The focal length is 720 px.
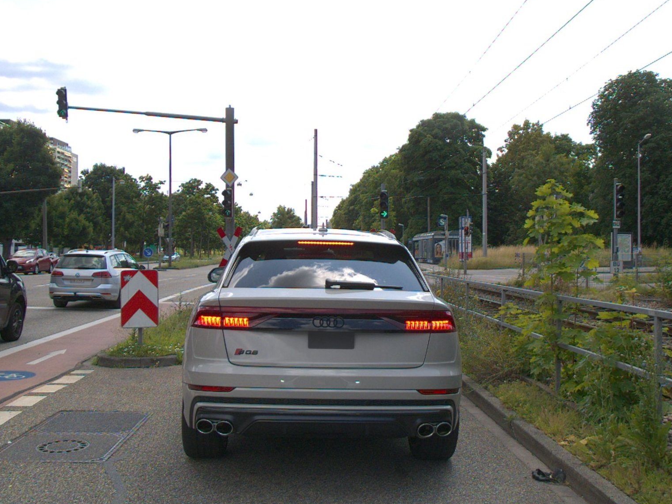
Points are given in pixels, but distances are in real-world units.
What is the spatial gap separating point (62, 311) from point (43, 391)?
417 inches

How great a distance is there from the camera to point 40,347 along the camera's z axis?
11.0 m

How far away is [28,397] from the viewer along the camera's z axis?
715 cm

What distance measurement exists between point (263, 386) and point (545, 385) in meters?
3.77

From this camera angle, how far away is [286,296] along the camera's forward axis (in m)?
4.52

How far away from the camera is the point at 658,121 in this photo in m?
68.5

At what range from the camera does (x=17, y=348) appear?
10829 mm

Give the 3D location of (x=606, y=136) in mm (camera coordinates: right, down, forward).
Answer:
(27065, -11013, 71718)

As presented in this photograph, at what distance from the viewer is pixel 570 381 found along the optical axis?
22.4 ft

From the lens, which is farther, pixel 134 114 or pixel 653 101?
pixel 653 101

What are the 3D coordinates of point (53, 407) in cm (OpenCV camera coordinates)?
(-268, 141, 679)

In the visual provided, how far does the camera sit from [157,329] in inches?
454

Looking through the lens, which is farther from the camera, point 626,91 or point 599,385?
point 626,91

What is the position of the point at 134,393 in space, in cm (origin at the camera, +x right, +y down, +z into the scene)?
(-210, 141, 743)

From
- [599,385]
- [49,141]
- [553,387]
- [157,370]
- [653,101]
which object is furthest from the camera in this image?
[653,101]

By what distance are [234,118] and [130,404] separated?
16.3 meters

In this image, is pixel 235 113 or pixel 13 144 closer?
pixel 235 113

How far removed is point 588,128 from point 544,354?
71498mm

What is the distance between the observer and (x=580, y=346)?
21.9 feet

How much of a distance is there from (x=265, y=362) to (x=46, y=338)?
8979 mm

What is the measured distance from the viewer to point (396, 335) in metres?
4.54

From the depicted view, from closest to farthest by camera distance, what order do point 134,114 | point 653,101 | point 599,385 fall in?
point 599,385
point 134,114
point 653,101

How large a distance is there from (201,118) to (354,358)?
18754 mm
